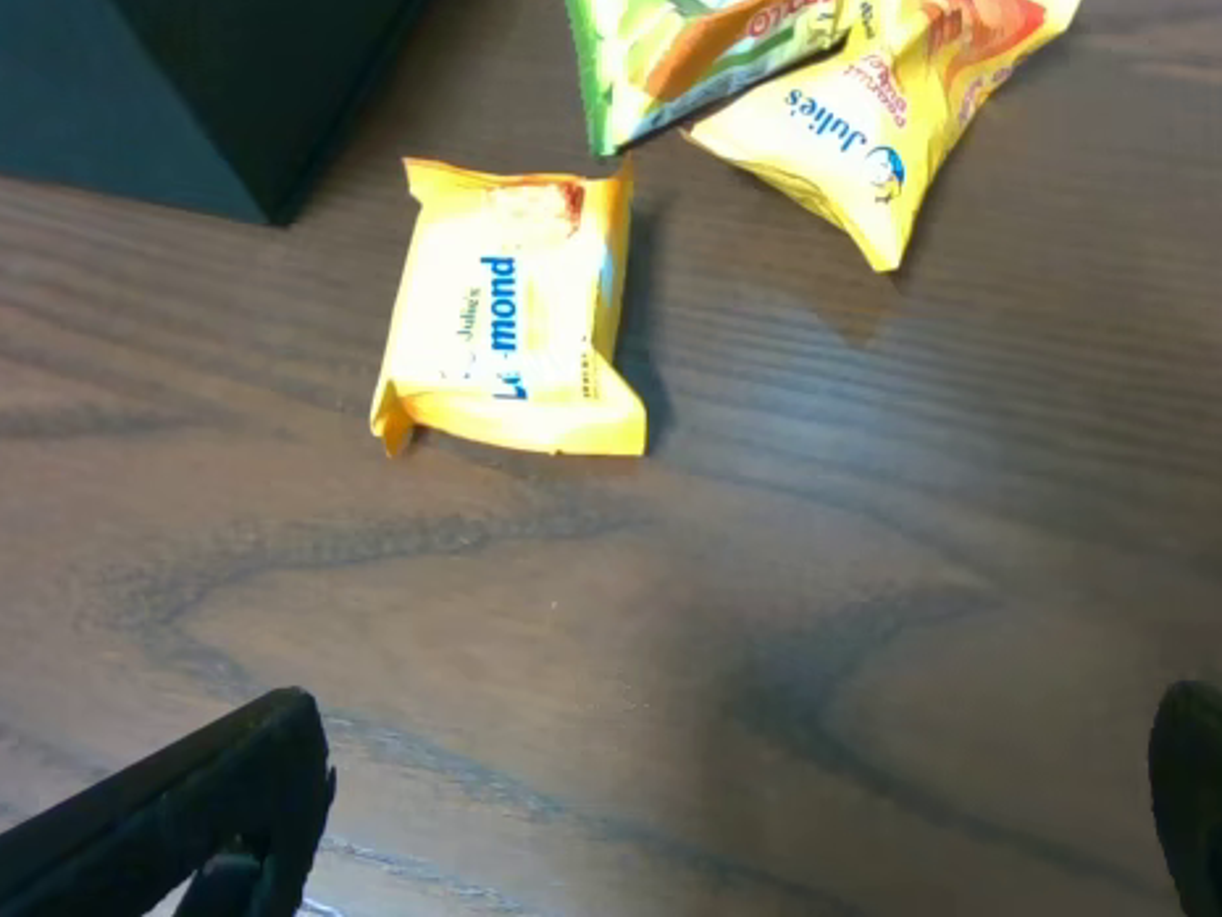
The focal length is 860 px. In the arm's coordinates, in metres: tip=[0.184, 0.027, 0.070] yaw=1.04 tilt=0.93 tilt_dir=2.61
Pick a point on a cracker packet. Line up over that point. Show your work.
Cracker packet: at (676, 45)
Going straight down, the gripper lands at: (726, 818)
Offset right in the image ≈ -0.013 m
Offset up in the image ≈ 0.187 m
Image right, in the arm's axes = (cos(yaw), sin(yaw)) = (cos(1.04), sin(1.04)) = (0.506, 0.862)
Image up, in the arm's axes = (-sin(yaw), cos(yaw)) = (-0.862, 0.506)
Move = offset right · image right + offset up · image up = -0.013 · (0.506, 0.862) + 0.187 · (-0.862, 0.506) = (-0.168, 0.083) m
Goal = tip + move = (0.184, 0.027) + (-0.168, 0.083) = (0.016, 0.110) m
Length of the move = √((-0.168)² + 0.083²) = 0.187 m
Lined up to begin with (within 0.02 m)? 0.187 ≥ 0.02, so no
